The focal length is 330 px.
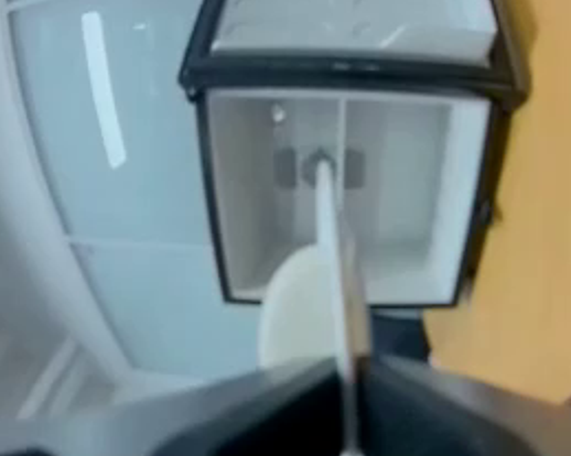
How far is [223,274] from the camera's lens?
0.608 meters

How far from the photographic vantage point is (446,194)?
0.571 metres

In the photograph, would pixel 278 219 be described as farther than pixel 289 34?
Yes

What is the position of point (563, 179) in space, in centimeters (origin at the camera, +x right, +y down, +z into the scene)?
(31.3, -5.2, 29.4)

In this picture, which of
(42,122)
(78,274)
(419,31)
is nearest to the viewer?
(419,31)

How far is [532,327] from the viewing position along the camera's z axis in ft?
1.157

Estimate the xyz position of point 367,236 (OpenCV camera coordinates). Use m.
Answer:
(0.189, 0.022, 0.759)

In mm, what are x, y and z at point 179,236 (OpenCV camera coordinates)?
(-467, 41, 1473)

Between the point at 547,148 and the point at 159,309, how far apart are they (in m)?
1.833

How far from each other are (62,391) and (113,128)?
1.770 meters

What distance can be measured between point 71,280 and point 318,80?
75.13 inches

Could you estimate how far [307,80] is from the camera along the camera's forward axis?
1.309 feet

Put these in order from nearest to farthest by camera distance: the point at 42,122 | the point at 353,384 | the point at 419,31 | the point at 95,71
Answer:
1. the point at 353,384
2. the point at 419,31
3. the point at 95,71
4. the point at 42,122

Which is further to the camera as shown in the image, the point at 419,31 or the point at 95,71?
the point at 95,71

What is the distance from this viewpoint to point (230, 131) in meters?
0.543

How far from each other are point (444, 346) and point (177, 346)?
1.634 metres

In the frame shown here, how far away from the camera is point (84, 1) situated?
997mm

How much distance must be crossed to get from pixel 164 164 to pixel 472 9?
3.933 ft

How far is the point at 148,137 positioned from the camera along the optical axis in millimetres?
1242

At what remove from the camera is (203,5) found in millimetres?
433

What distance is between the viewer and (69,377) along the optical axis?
201.1 cm

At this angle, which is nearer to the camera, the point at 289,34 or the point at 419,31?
the point at 419,31

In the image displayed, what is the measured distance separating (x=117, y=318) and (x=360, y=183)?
5.761 ft
